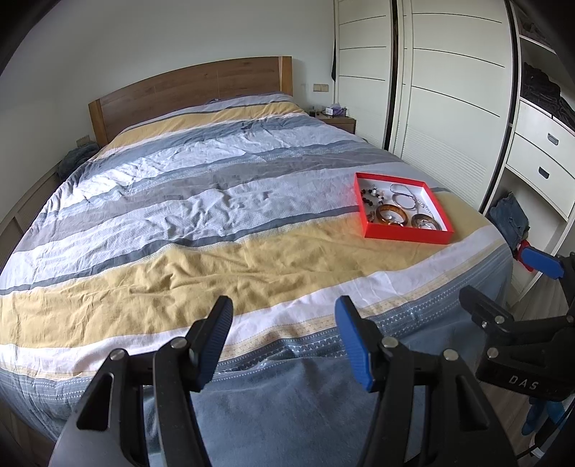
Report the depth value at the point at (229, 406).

17 cm

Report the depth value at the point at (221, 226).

44 cm

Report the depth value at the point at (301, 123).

112 cm

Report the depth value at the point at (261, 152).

75 cm

